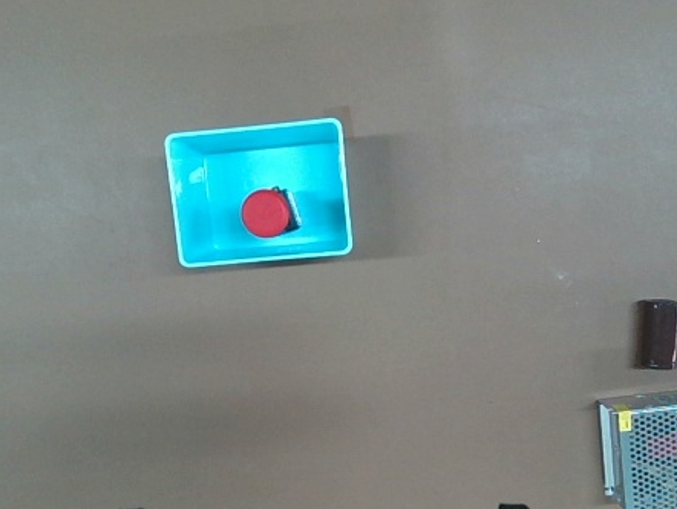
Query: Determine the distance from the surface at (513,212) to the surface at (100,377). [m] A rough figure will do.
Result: 0.43m
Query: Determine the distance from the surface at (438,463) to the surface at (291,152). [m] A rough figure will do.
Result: 0.33m
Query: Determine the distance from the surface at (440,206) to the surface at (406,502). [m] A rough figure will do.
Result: 0.29m
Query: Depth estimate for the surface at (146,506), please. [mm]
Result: 587mm
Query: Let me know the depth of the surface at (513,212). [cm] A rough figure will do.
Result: 54cm
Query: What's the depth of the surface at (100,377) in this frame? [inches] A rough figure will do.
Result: 23in
